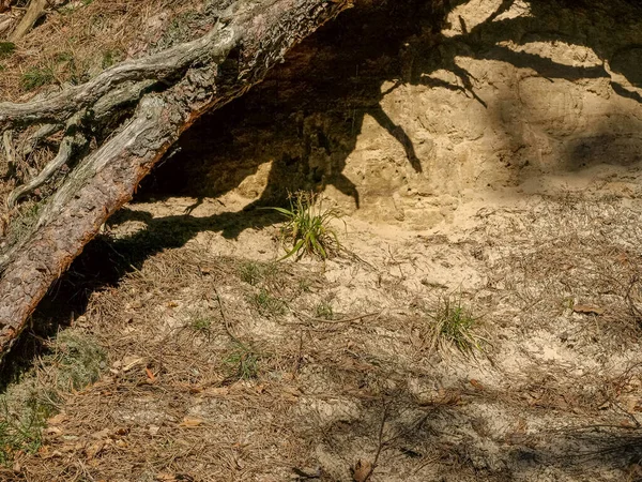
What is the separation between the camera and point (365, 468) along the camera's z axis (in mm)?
4570

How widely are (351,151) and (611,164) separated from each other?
2.01 meters

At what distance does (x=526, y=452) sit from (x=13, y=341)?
2.86 m

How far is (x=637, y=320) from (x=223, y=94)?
3.10 metres

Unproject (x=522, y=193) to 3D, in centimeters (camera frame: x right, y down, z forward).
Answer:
(154, -36, 677)

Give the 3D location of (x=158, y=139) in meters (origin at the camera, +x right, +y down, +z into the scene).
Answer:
(-0.99, -0.62, 5.40)

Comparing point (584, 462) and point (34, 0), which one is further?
point (34, 0)

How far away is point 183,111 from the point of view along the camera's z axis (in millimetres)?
5492

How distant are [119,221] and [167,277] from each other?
69 cm

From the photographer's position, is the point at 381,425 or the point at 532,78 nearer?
the point at 381,425

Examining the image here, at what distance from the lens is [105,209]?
206 inches

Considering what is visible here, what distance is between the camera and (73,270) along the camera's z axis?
5633mm

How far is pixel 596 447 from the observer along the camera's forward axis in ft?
15.7

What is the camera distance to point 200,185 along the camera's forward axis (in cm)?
689

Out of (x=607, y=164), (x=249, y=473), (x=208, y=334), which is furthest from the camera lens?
(x=607, y=164)

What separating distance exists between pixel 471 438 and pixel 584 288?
5.85 feet

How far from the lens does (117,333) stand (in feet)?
17.6

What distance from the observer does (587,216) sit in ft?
21.5

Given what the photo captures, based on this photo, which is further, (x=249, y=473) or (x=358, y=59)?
(x=358, y=59)

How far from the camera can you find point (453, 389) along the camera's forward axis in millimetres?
5270

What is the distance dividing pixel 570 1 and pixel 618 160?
1.33 metres

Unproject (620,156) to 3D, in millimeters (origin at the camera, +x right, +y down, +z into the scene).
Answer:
(2315, -650, 6859)

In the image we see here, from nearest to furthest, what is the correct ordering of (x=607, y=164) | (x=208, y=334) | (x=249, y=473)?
1. (x=249, y=473)
2. (x=208, y=334)
3. (x=607, y=164)
